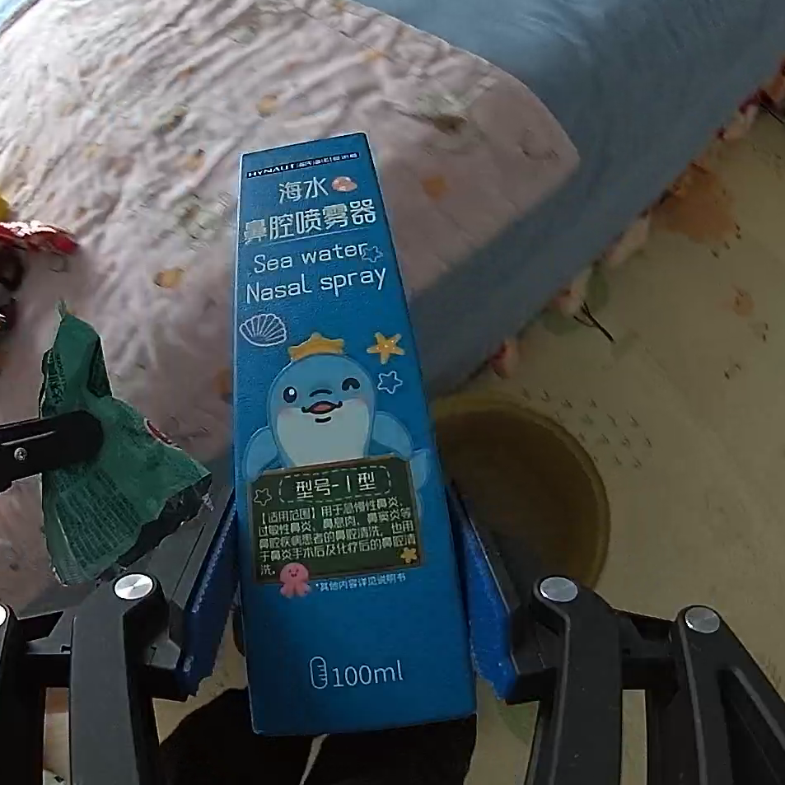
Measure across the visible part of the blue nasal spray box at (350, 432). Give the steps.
Actual size ≈ 4.4 cm
Endpoints: (235, 446), (429, 424)
Size in the image = √((429 − 235)² + (446 − 424)²) = 195 px
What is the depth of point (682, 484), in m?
0.64
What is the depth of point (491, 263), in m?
0.40
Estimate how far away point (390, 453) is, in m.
0.11
